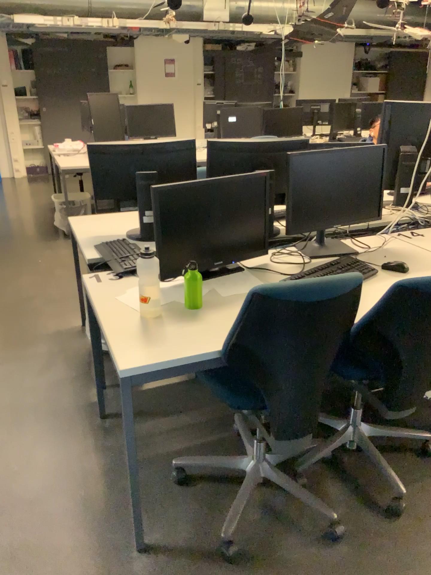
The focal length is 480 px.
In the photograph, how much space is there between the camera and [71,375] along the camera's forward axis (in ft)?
8.58

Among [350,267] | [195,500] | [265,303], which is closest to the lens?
[265,303]

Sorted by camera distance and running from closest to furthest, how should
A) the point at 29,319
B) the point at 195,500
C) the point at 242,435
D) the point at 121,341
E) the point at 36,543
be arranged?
the point at 121,341
the point at 36,543
the point at 195,500
the point at 242,435
the point at 29,319

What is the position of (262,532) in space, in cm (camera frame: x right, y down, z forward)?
(17, 90, 171)

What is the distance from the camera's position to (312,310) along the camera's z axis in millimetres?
1301

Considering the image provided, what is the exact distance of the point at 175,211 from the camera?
187 centimetres

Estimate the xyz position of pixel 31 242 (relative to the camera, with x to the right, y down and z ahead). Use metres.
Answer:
(-1.83, -0.39, 4.78)

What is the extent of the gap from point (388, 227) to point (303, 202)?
693 millimetres

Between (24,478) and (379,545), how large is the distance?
4.52ft

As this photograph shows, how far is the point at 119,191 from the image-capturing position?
2.47 meters

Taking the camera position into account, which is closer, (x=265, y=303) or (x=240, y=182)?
(x=265, y=303)

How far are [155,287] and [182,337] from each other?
0.29 m

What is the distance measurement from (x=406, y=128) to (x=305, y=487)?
220cm

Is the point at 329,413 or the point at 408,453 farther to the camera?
the point at 329,413

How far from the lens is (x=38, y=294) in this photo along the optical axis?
3627 mm

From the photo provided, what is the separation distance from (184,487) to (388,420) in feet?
2.80

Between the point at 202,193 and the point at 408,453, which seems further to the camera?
the point at 408,453

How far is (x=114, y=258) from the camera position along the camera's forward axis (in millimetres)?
2164

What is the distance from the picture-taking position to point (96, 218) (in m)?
2.79

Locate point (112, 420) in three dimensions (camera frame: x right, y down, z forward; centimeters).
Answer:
(-49, 66, 227)

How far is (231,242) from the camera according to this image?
2.06 meters

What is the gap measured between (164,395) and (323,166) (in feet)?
4.46

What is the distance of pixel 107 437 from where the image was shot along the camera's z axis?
215 centimetres
